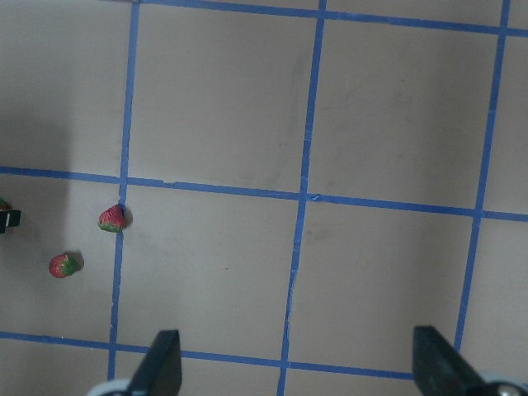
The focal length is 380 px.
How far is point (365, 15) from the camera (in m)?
0.49
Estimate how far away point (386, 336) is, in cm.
52.9
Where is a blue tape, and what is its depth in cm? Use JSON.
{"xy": [501, 41], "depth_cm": 49.1}
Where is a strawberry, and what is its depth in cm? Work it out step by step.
Pixel: (110, 219)
Endpoints: (106, 210), (117, 232)
Size in pixels = √((117 − 106)² + (232 − 210)²) = 25 px
Physical size ≈ 3.1 cm
Distance from the camera = focal length × physical size ÷ size in pixels = 380 × 3.1 ÷ 25 = 47.1 cm
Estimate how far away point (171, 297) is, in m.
0.53
